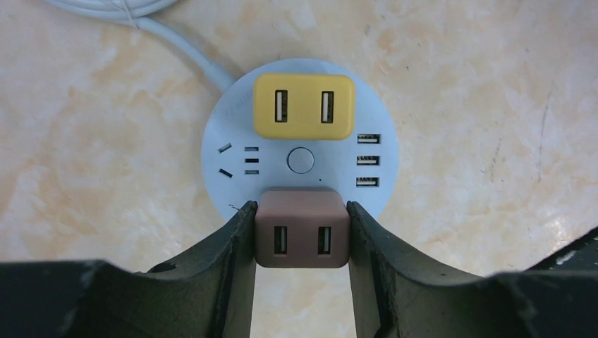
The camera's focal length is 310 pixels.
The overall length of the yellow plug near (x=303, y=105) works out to 1.5 inches.
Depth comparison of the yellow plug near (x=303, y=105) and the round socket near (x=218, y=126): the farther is the round socket.
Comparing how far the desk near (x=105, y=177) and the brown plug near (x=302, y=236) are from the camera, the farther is the desk.
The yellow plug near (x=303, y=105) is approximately 1.0 inches in width.
